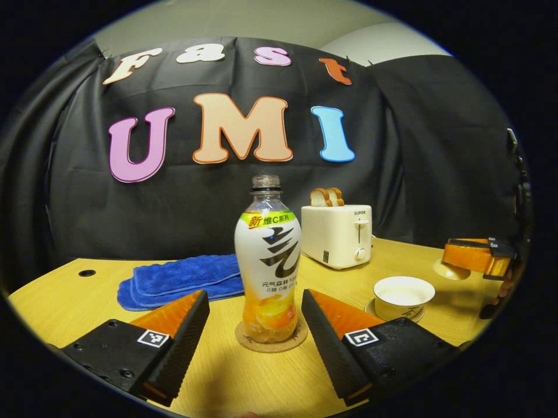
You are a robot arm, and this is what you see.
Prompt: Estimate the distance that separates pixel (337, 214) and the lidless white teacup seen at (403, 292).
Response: 27.0cm

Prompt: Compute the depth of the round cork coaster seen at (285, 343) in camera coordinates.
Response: 17.4cm

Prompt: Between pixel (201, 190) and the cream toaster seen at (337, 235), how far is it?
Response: 53.1cm

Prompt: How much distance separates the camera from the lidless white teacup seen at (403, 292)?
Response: 21.5cm

